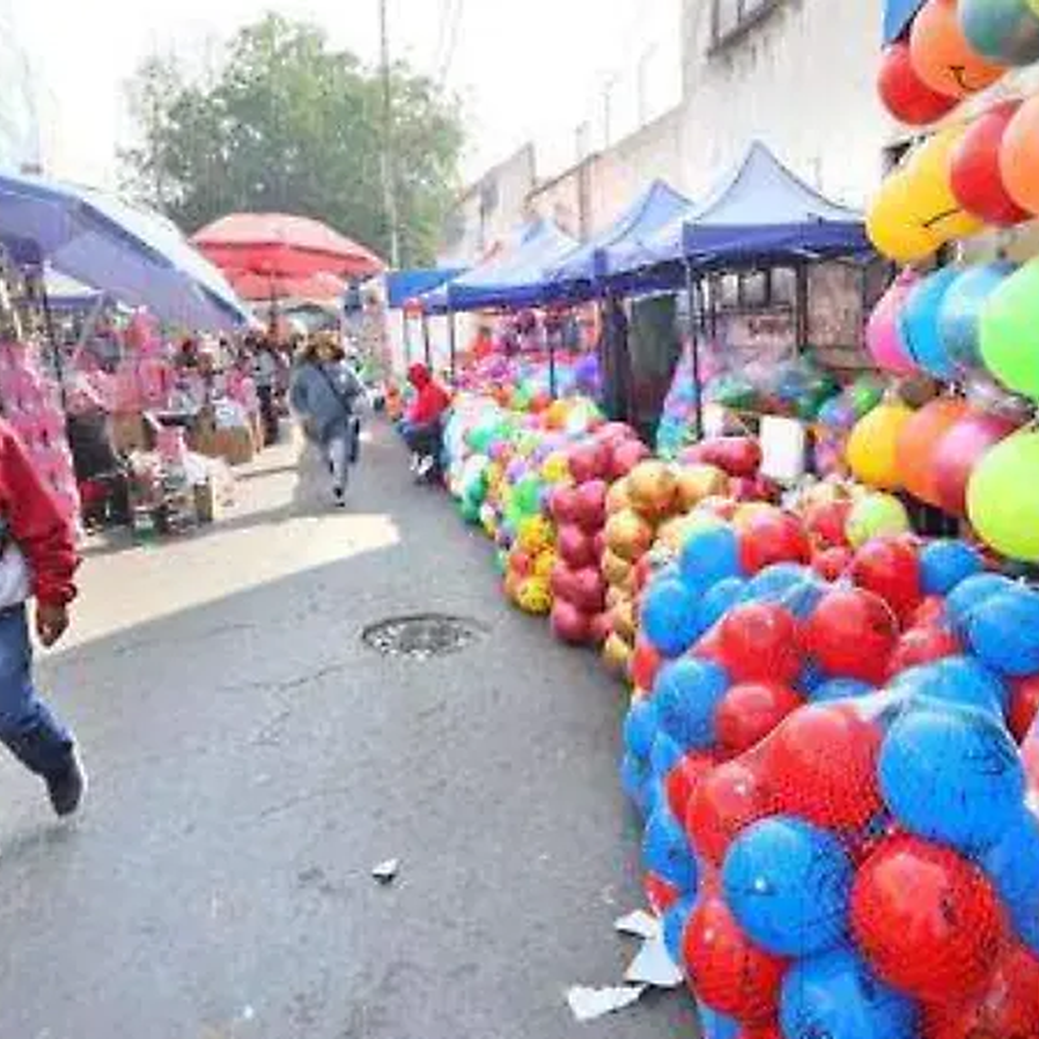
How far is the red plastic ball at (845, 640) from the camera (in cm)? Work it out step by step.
Edges: (851, 586), (852, 679)
True size ~ 24.7 cm
Apparent size = sqrt((852 - 851)**2 + (679 - 586)**2) = 93 px
Focal length ~ 1120 px
Depth = focal length * true size / apparent size = 1120 * 24.7 / 93 = 297.5 cm
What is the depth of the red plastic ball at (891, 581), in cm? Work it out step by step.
Edges: (903, 535), (903, 619)
True size ~ 25.7 cm
Apparent size = 619 - 535 = 84 px
Depth = focal length * true size / apparent size = 1120 * 25.7 / 84 = 342.7 cm
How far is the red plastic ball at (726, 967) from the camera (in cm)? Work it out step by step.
Edges: (684, 923), (775, 1013)
True size ~ 25.0 cm
Apparent size = sqrt((775 - 684)**2 + (1013 - 923)**2) = 128 px
Depth = focal length * true size / apparent size = 1120 * 25.0 / 128 = 218.8 cm
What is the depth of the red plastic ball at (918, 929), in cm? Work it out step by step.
Edges: (925, 841), (925, 1003)
True size ~ 28.0 cm
Apparent size = 1003 - 841 = 162 px
Depth = focal length * true size / apparent size = 1120 * 28.0 / 162 = 193.6 cm
